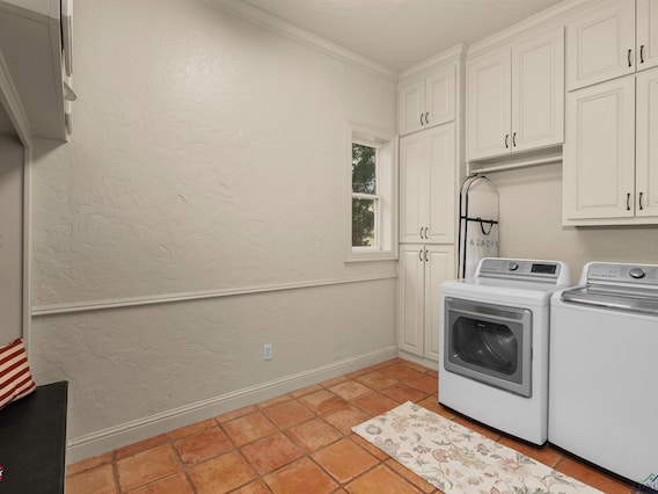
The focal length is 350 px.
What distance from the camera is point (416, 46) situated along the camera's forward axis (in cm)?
307

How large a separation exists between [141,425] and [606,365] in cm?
266

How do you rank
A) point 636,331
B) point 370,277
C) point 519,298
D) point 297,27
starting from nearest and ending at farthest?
1. point 636,331
2. point 519,298
3. point 297,27
4. point 370,277

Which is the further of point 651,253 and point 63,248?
point 651,253

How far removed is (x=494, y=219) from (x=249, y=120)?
227 cm

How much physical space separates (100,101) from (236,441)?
217cm

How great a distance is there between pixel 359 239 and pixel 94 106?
238 centimetres

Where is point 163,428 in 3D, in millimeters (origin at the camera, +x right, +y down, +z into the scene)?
(-1060, 1161, 2171)

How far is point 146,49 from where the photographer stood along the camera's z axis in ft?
6.78

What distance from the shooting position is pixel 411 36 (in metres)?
2.91

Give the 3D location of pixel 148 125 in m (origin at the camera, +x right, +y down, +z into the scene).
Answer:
(-1.11, -0.75, 2.09)

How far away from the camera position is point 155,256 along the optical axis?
2132 mm

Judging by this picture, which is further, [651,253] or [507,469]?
[651,253]

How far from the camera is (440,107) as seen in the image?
3217mm

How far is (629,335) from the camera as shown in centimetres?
181

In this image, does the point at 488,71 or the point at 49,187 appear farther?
the point at 488,71

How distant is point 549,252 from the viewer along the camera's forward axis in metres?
2.90

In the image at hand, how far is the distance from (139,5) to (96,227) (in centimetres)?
136

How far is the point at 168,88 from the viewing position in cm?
215

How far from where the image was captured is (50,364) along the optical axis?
182 centimetres

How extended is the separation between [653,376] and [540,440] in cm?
70

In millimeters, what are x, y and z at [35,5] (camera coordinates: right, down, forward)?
(-677, -556, 768)

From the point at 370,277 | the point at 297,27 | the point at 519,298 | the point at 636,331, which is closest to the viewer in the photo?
the point at 636,331
